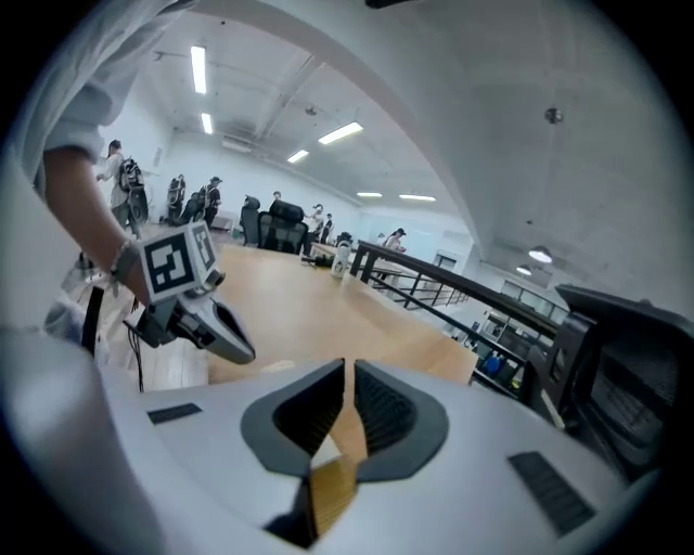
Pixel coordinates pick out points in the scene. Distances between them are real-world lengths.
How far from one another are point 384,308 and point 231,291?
613 mm

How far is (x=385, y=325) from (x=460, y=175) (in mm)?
2365

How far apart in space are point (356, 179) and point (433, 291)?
16.473 feet

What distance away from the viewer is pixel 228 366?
0.214 meters

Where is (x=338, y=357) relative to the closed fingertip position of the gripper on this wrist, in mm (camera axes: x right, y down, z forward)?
(-19, 127, 237)

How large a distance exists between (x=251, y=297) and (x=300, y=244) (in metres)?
1.327

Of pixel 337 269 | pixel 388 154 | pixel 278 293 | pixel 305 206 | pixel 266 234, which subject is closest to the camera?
pixel 278 293

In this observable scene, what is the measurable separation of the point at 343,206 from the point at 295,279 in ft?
19.554

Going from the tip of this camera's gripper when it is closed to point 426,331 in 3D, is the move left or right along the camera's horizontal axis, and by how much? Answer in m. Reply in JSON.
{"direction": "right", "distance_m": 0.336}

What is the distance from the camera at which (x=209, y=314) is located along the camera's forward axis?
0.163 m

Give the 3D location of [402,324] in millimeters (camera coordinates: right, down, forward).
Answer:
(212, 192, 626)

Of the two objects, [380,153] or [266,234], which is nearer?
[266,234]

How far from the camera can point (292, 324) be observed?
15.75 inches

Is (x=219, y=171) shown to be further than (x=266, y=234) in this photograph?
Yes

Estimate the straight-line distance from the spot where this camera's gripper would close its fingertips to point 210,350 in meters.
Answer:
0.177

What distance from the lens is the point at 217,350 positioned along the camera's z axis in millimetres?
159

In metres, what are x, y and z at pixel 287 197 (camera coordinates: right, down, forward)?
(-2.178, -2.776, 5.124)

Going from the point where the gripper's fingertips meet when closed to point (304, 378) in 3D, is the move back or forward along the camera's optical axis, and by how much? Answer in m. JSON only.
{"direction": "back", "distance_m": 0.026}

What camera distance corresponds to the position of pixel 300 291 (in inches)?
24.28

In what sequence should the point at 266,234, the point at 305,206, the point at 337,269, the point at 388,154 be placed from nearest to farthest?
the point at 337,269
the point at 266,234
the point at 388,154
the point at 305,206

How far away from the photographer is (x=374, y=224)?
228.08 inches

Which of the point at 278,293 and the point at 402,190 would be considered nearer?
the point at 278,293

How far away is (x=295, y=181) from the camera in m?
5.104

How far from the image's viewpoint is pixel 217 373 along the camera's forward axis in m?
0.193

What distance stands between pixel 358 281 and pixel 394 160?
432.4 centimetres

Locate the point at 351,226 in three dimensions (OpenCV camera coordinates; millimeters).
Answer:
(57, -1947, 5981)

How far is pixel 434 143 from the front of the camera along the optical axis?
4.049ft
